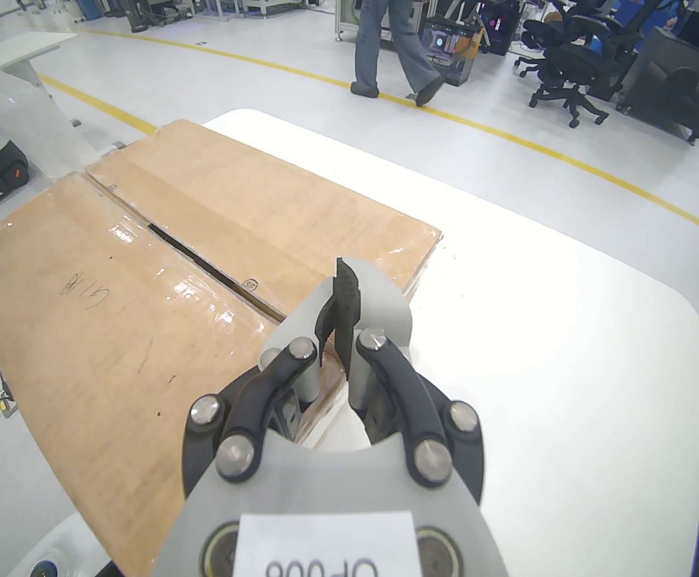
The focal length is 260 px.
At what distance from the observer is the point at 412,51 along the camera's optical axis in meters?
1.693

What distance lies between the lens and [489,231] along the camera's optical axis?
16.09 inches

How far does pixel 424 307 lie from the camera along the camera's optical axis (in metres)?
0.334

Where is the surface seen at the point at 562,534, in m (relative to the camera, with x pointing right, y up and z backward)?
(0.208, -0.233, -0.207)

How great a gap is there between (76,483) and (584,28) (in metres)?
3.396

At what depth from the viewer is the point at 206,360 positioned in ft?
0.461

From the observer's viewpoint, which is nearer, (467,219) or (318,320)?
(318,320)

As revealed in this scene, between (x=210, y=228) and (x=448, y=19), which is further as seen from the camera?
(x=448, y=19)

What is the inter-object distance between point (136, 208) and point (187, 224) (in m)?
0.051

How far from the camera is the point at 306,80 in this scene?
221.7 cm

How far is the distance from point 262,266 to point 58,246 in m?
0.157

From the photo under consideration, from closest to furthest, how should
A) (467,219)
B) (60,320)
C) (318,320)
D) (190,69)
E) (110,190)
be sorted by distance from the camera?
(318,320) < (60,320) < (110,190) < (467,219) < (190,69)

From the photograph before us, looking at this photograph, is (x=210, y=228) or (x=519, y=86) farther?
(x=519, y=86)

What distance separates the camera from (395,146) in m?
1.658

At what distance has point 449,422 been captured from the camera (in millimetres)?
67

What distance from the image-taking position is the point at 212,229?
0.192 meters

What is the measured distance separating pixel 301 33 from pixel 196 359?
421.0 centimetres

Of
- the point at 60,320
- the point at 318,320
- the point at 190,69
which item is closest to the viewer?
the point at 318,320

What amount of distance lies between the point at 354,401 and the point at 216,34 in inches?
181.39

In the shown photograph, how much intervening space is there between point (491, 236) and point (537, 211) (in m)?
1.310

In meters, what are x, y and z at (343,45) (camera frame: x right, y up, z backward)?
(0.071, 2.606, -2.779)

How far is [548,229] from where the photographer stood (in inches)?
16.25

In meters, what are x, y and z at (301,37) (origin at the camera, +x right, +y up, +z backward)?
(-0.420, 2.854, -2.939)
